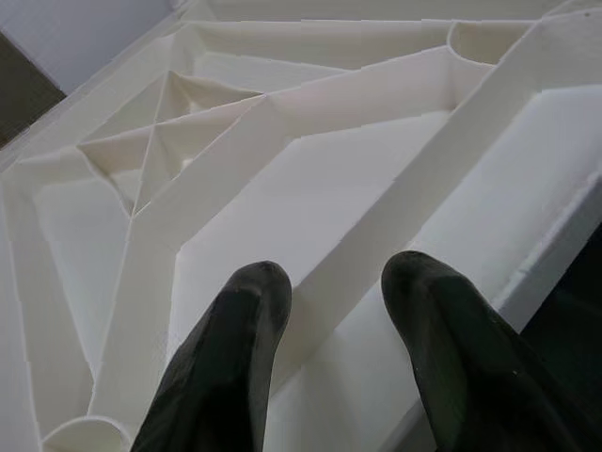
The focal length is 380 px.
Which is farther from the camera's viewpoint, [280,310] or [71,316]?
[71,316]

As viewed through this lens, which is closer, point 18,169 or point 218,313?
point 218,313

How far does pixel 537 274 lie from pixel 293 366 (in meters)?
0.07

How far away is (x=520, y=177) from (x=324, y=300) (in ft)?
0.25

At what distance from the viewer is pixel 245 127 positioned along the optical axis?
207mm

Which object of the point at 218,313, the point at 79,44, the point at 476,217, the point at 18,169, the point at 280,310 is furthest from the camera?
the point at 79,44

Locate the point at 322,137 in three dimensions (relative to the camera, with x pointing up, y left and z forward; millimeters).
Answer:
(51, -10, 216)

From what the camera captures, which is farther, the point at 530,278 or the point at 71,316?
the point at 71,316

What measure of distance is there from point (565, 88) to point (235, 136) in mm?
151

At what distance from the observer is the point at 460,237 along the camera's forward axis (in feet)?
0.39

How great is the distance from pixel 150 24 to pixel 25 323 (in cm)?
44.0

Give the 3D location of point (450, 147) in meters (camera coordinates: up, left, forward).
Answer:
(0.027, -0.049, 0.129)

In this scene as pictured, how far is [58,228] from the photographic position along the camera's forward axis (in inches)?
11.14

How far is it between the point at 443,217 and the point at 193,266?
0.13 metres

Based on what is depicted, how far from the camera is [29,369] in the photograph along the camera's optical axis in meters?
0.14

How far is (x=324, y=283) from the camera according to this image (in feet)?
0.40

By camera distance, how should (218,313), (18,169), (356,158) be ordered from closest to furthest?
(218,313), (356,158), (18,169)

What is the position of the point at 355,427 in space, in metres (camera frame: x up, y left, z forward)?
(-0.053, -0.013, 0.099)

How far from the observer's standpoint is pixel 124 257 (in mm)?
168

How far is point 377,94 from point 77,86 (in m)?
0.45

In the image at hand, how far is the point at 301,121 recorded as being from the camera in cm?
21.6

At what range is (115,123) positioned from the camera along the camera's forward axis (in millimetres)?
294

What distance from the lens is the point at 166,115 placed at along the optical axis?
0.28 meters
